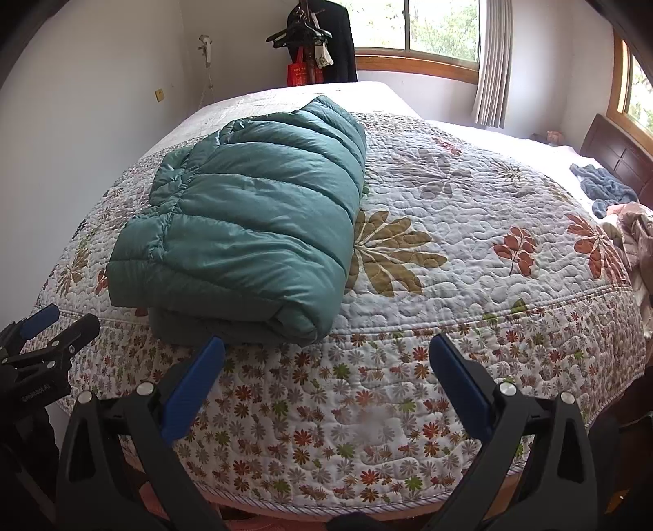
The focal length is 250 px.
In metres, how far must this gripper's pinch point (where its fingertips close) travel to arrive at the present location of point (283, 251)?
0.070

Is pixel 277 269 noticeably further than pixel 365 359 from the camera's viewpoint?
No

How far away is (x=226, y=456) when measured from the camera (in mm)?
155

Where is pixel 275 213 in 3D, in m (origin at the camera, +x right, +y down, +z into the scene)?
(-0.040, -0.042, 0.188)

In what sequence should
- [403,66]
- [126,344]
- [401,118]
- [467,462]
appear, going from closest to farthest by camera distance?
[467,462], [126,344], [401,118], [403,66]

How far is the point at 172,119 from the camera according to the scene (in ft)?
4.511

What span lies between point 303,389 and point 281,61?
212.2 centimetres

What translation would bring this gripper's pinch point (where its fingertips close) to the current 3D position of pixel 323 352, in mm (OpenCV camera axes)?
(-5, 38, 85)

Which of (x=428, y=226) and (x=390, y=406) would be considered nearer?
(x=390, y=406)

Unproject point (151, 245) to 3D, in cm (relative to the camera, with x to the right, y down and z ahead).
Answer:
(-14.2, -1.8, 16.6)

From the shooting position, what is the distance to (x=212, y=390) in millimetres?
195

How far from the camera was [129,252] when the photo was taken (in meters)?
0.164

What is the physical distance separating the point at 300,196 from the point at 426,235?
18.1 cm

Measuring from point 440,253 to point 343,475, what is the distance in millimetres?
256

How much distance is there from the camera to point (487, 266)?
259 millimetres

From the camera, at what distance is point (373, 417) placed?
6.89 inches

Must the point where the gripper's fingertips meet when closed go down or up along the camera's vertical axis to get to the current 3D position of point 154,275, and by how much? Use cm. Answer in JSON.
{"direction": "up", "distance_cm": 3.1}

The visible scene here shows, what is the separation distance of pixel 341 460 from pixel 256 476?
7.2 centimetres

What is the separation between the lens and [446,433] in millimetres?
157

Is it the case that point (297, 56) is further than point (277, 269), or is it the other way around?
point (297, 56)

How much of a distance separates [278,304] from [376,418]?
0.123m

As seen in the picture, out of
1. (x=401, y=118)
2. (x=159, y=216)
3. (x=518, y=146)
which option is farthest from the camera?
(x=518, y=146)

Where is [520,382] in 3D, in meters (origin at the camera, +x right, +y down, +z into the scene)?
(0.183, 0.108, 0.168)

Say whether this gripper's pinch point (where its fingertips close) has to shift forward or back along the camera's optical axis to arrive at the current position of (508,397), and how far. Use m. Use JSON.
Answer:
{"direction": "back", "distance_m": 0.071}

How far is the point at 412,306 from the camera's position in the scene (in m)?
0.236

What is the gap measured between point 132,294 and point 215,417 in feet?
0.419

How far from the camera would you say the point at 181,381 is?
0.074m
